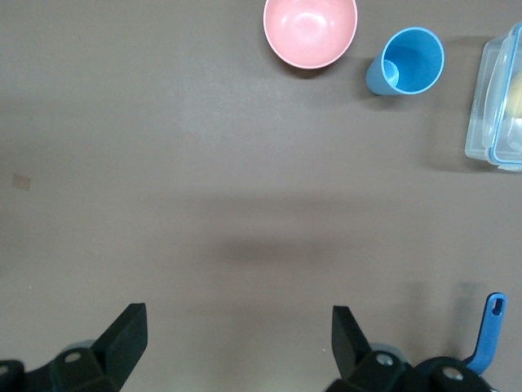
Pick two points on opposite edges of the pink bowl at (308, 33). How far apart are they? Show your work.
Real span ≈ 12.7 cm
Edge pixels: (266, 34), (354, 34)
Span in pixels = 354 - 266 = 88 px
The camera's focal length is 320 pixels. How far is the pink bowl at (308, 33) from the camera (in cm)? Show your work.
Distance = focal length * real span / span in pixels = 320 * 12.7 / 88 = 46.2 cm
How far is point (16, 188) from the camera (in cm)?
53.8
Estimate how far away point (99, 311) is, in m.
0.579
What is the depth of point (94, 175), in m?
0.536
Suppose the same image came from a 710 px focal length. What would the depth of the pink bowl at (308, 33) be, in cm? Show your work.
Distance = focal length * real span / span in pixels = 710 * 12.7 / 88 = 102.5 cm
